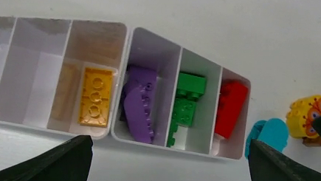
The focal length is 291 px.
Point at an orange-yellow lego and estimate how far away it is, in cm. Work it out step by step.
Position in the image: (97, 96)
Opposite edges: (92, 125), (99, 68)
Size in pixels = sqrt((99 - 92)^2 + (125 - 68)^2) = 57 px
Physical size: about 6.5 cm
Depth = focal length * physical size / size in pixels = 291 * 6.5 / 57 = 33.2 cm
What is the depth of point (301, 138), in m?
0.418
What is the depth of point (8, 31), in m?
0.290
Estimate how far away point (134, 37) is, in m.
0.249
